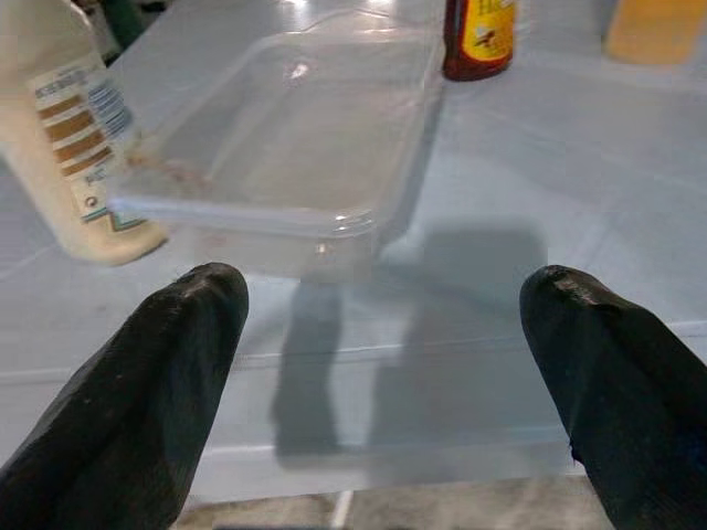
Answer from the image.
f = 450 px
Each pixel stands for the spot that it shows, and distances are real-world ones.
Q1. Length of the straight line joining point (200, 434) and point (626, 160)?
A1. 9.7 inches.

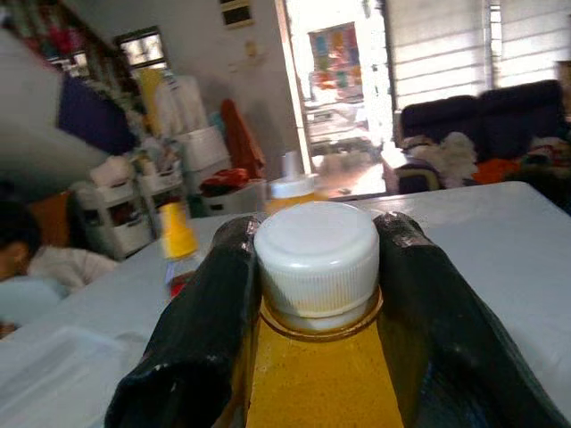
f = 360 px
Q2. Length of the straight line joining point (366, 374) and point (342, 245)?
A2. 1.2 inches.

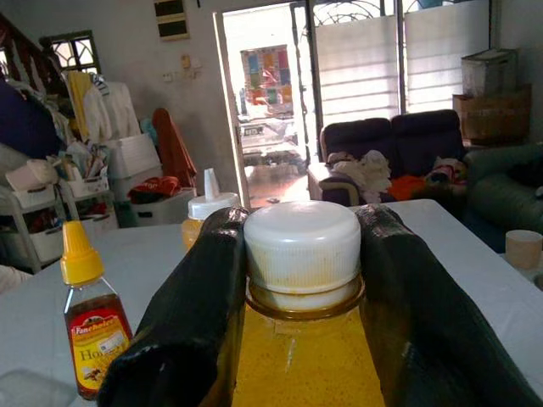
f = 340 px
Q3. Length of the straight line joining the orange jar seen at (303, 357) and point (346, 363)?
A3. 0.4 inches.

